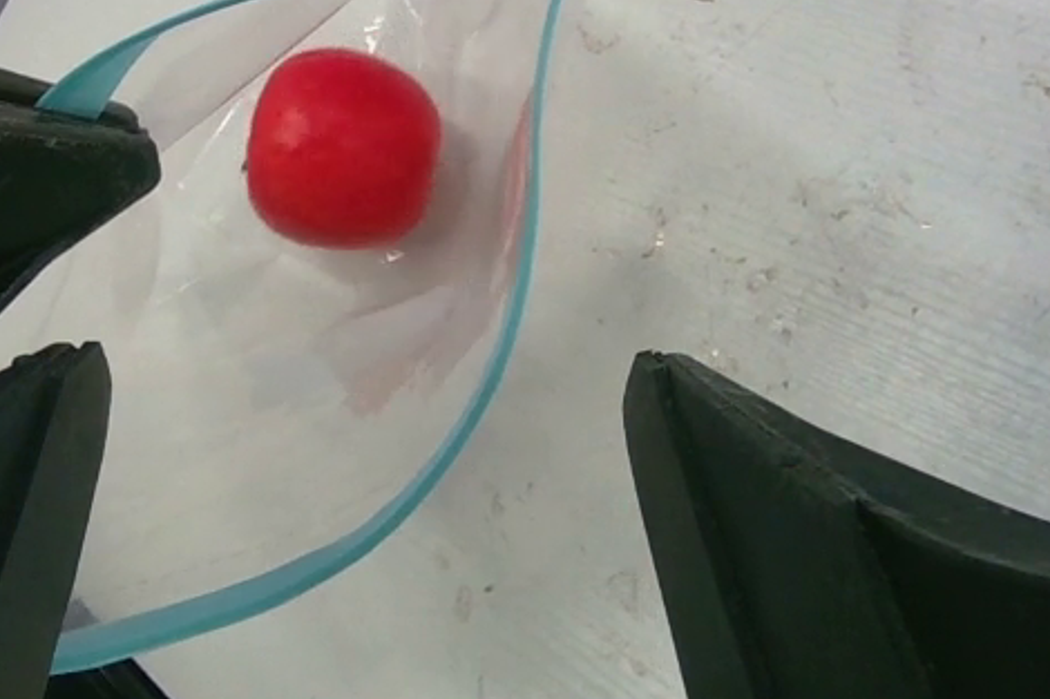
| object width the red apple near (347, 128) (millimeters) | 68 |
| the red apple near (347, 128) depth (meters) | 0.342 |
